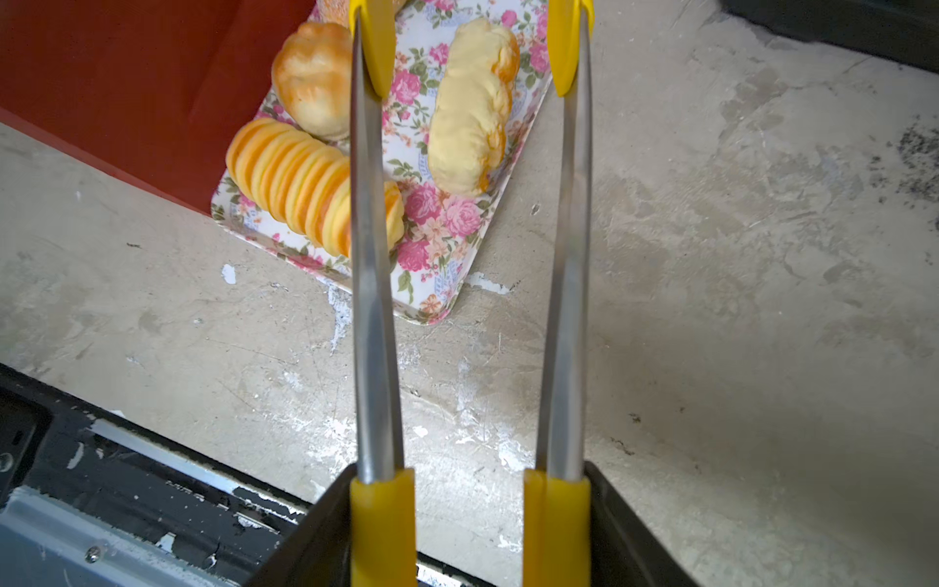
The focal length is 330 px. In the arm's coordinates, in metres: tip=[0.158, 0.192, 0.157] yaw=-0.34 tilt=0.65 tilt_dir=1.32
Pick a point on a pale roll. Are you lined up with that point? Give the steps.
Pale roll: pixel (470, 112)
Where the gripper would land, going straight down: (483, 406)
Offset right in the image ~ -0.007 m
Offset up in the image ~ 0.179 m
Image right, in the arm's axes = (cos(yaw), sin(yaw)) = (cos(-0.34), sin(-0.34)) = (0.943, -0.333)
Image up, in the arm's axes = (-sin(yaw), cos(yaw)) = (0.333, 0.943)
Move = offset right * image right + offset up * image up = -0.007 * (0.943, -0.333) + 0.179 * (0.333, 0.943) = (0.053, 0.171) m
New position = tip + move = (0.158, 0.192) + (0.053, 0.171) = (0.211, 0.363) m
Distance to move = sqrt(0.053**2 + 0.171**2) = 0.179 m
Lined up (within 0.02 m)? 0.179 >= 0.02, so no
